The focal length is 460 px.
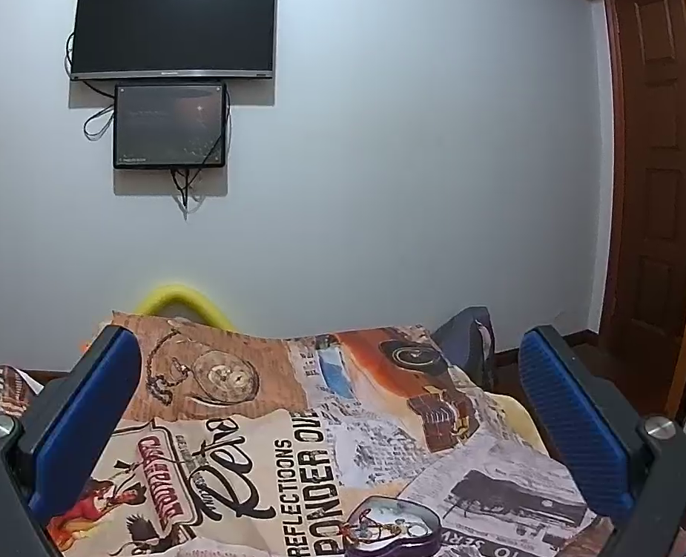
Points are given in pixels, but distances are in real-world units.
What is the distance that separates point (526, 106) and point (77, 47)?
6.237 ft

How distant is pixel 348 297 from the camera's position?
71.67 inches

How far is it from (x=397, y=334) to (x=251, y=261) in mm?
763

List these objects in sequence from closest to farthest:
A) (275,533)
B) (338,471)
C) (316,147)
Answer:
(275,533), (338,471), (316,147)

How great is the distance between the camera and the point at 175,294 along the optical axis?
158.2 cm

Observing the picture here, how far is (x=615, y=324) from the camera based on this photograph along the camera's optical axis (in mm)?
2119

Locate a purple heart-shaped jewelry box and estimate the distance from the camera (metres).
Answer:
(391, 532), 0.430 metres

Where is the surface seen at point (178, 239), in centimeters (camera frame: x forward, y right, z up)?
(157.1, -59.4, 13.0)

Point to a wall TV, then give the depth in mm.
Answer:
(176, 20), 1311 mm

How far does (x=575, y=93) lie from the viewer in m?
1.95

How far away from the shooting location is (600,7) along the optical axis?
183.6 centimetres

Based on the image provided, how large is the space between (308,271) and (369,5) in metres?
1.08

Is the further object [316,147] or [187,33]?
[316,147]

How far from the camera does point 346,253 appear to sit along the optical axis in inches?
69.81

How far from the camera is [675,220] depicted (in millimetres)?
1687

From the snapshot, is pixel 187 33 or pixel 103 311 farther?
pixel 103 311

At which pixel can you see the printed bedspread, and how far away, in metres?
(255,465), 0.565 metres

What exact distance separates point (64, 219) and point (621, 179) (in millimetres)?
2521

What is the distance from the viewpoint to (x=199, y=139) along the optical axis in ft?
4.73

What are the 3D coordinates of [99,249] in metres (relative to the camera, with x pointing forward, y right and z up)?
(1.490, -0.885, 0.078)
